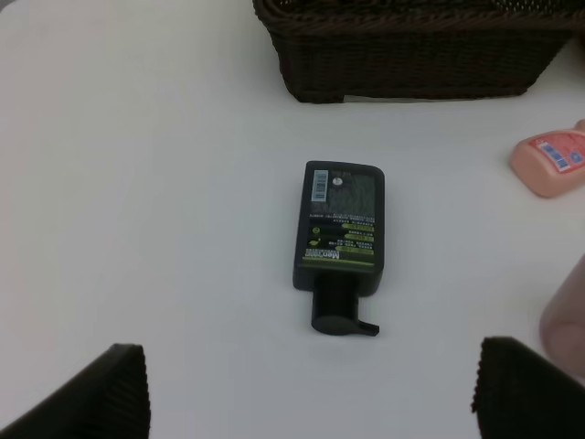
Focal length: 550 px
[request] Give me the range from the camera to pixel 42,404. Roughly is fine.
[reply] 9 centimeters
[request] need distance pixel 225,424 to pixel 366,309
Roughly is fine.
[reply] 13 centimeters
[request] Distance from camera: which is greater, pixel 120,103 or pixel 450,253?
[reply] Pixel 120,103
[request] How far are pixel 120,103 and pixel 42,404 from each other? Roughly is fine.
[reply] 46 centimeters
